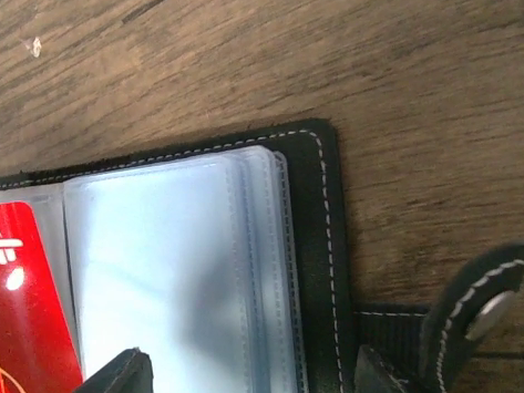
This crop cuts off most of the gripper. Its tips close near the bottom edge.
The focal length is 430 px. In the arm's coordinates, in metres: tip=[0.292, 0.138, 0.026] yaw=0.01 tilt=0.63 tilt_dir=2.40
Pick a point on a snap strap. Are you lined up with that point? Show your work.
Snap strap: pixel (481, 309)
Spot straight below the gripper: (260, 371)
Gap right in the image ≈ 0.044 m
Gap up in the image ≈ 0.017 m
Image right, in the arm's axes = (cos(yaw), sin(yaw)) = (cos(0.01), sin(0.01)) = (1.000, 0.010)
Image up, in the arm's axes = (-sin(yaw), cos(yaw)) = (-0.010, 1.000)
Move = gap right × image right + gap up × image up = 0.044 × (1.000, 0.010) + 0.017 × (-0.010, 1.000) = (0.044, 0.017) m
Goal = tip + move = (0.292, 0.138) + (0.044, 0.017) = (0.336, 0.155) m
Length of the move = √(0.044² + 0.017²) = 0.047 m
Lined up (within 0.02 m)? 0.047 ≥ 0.02, so no
